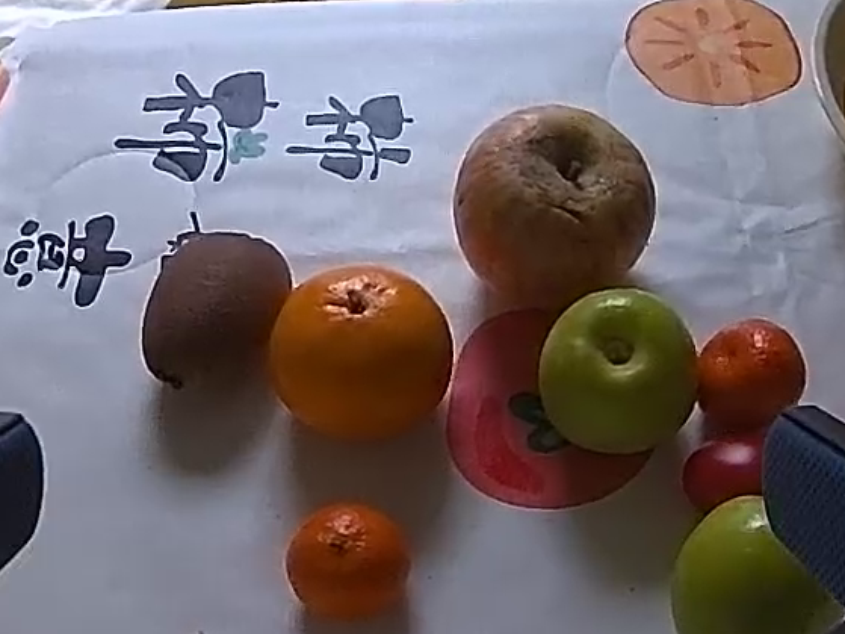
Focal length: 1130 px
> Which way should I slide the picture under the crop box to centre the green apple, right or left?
left
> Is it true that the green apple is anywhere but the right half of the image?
no
